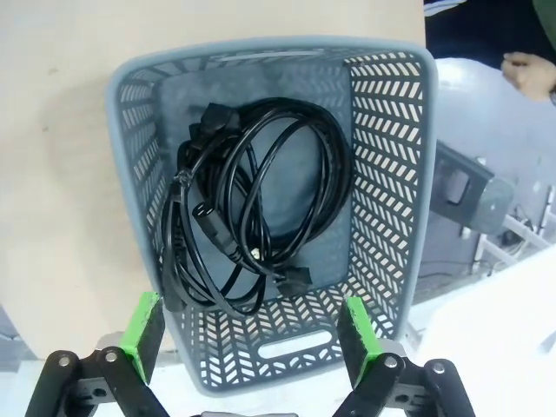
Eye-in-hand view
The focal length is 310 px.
From where this photo was taken, how far away is the spot at pixel (405, 274)?
approximately 28.4 centimeters
Find the distance between the spot at pixel (405, 274) and the spot at pixel (302, 180).
approximately 14.5 centimeters
For the log: distance between the spot at pixel (278, 157) and the spot at pixel (57, 226)?
approximately 25.5 centimeters
How far back from the lens is the spot at pixel (473, 219)?
approximately 113.2 centimeters
